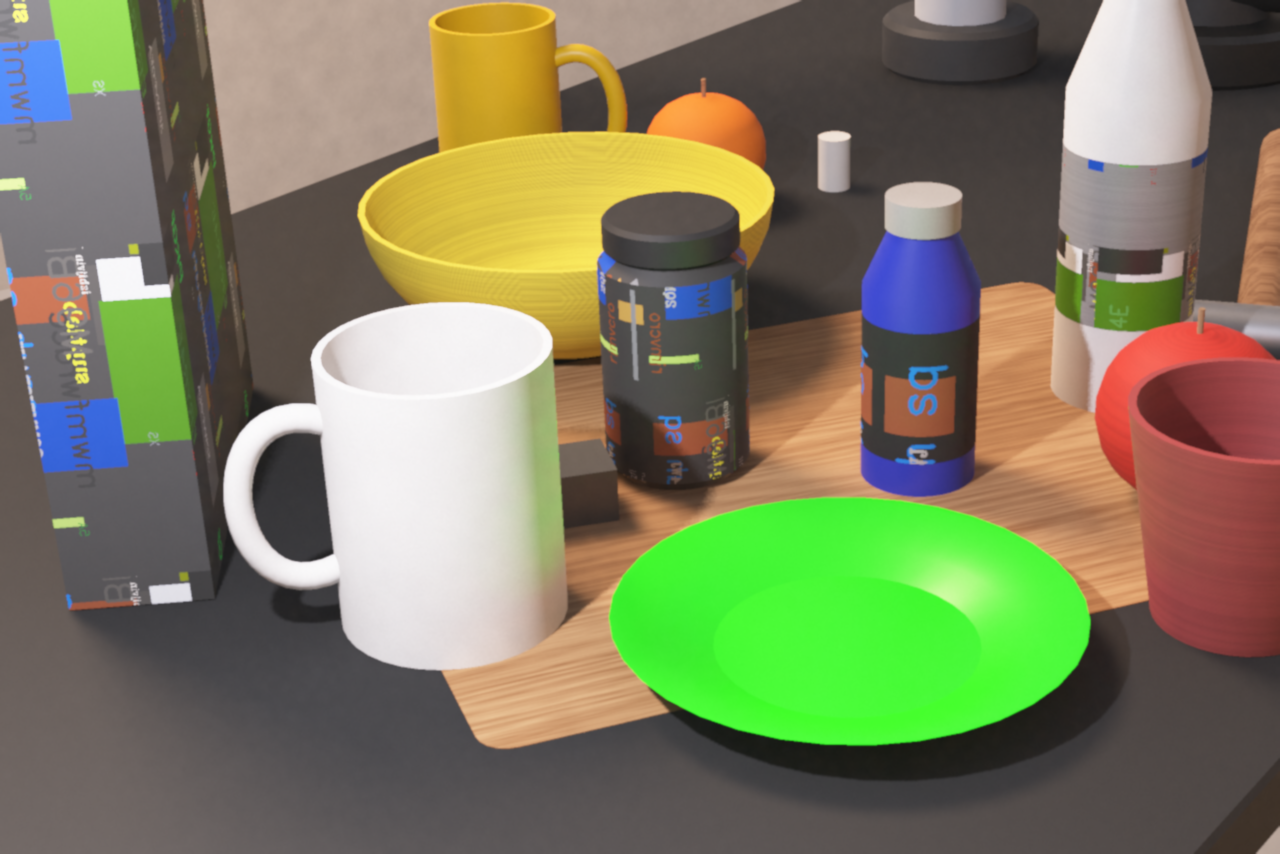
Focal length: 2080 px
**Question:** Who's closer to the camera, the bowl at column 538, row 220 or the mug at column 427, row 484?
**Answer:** the mug

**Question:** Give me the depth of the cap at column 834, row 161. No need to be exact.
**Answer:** 118 cm

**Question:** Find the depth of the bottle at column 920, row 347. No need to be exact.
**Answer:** 82 cm

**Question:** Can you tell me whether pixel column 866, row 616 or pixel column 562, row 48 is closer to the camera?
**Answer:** pixel column 866, row 616

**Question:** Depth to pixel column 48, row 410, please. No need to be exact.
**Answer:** 75 cm

